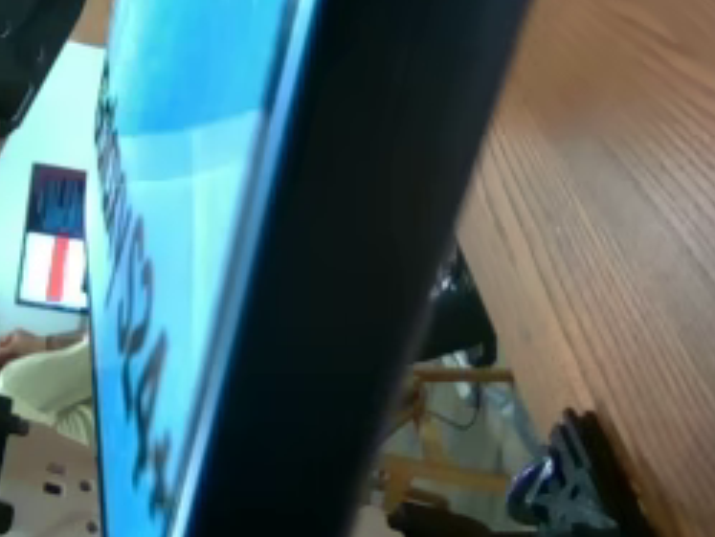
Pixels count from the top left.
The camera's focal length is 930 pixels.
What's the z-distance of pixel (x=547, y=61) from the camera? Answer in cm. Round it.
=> About 76 cm.
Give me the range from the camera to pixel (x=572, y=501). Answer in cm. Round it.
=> About 58 cm.
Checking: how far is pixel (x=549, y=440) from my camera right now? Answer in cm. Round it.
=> About 63 cm.
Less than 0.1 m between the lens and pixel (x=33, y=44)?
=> No.
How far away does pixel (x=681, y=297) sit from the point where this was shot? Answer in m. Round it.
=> About 0.56 m.
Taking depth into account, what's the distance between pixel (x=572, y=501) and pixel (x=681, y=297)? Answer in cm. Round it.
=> About 13 cm.
